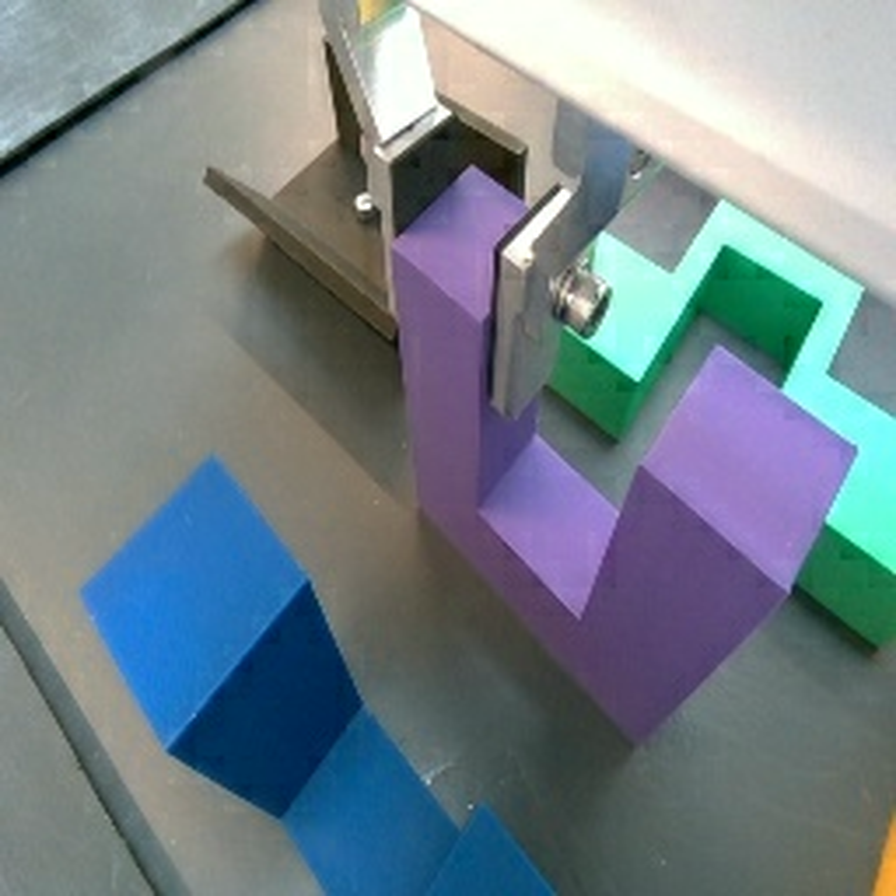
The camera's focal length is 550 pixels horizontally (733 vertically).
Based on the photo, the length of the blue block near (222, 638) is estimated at 64 mm.
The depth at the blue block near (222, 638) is 93 mm.
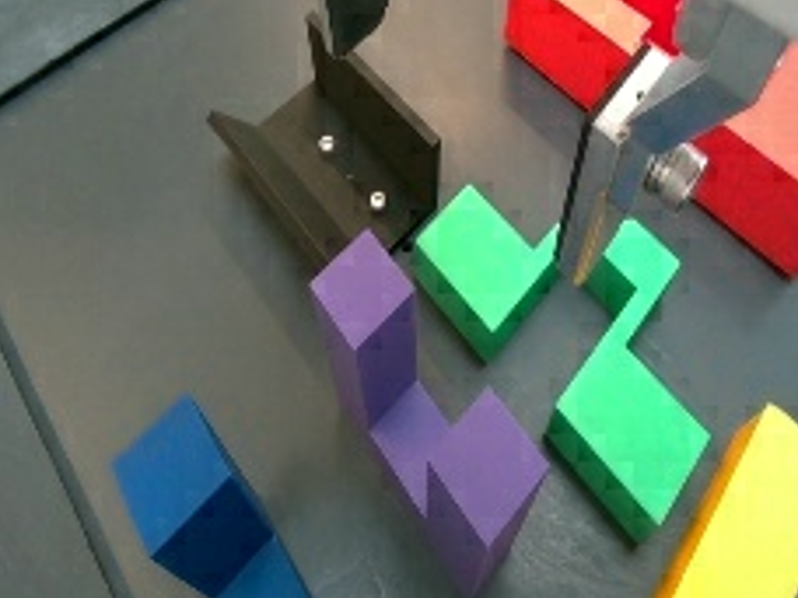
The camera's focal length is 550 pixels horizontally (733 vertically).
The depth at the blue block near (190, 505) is 178 mm.
